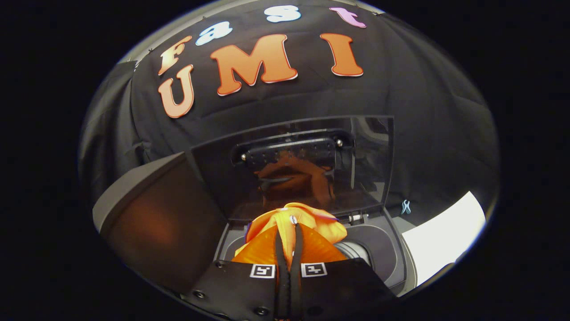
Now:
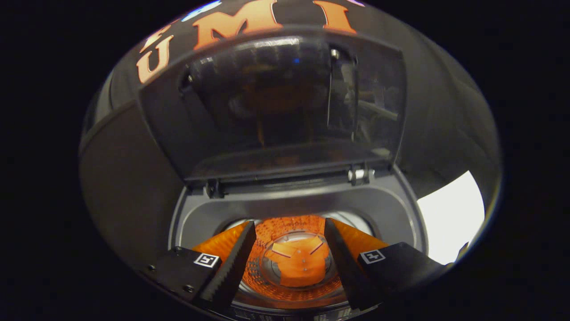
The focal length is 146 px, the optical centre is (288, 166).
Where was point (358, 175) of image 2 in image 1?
[355, 218]
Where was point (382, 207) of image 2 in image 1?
[374, 239]
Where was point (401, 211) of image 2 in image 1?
[388, 242]
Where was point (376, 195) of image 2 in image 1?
[369, 230]
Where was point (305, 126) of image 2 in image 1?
[318, 189]
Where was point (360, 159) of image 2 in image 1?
[357, 208]
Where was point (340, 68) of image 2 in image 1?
[341, 149]
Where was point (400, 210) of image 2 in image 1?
[387, 241]
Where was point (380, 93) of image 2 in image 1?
[371, 161]
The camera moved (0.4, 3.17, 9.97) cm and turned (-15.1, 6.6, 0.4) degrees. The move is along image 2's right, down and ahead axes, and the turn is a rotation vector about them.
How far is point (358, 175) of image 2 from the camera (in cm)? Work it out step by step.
Same point in image 1: (355, 218)
Lens distortion: too large to triangulate
Depth ≈ 19.3 cm
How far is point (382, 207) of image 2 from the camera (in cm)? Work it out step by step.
Same point in image 1: (374, 239)
Lens distortion: too large to triangulate
Depth ≈ 18.8 cm
